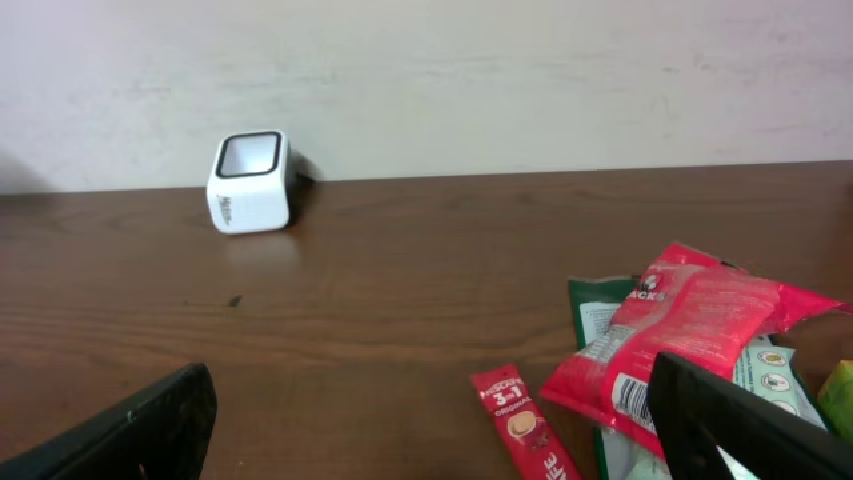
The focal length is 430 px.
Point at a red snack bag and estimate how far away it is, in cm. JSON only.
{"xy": [504, 387], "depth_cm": 28.8}
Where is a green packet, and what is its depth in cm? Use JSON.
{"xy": [596, 295], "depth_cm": 37.0}
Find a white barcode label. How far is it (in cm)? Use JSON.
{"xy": [629, 387], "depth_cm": 23.1}
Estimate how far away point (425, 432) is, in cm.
27.3
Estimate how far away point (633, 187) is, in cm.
55.3
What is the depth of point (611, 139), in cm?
58.5
